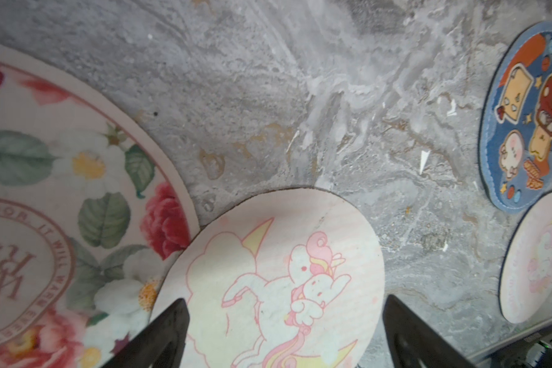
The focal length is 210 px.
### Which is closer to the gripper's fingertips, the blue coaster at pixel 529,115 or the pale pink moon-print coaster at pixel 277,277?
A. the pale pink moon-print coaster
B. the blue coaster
A.

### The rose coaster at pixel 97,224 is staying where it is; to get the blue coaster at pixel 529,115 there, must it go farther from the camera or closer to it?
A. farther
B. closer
B.

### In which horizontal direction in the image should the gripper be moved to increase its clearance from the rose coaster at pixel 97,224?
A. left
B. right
B.

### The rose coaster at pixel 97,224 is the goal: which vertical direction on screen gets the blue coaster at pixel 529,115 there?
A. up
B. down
B.

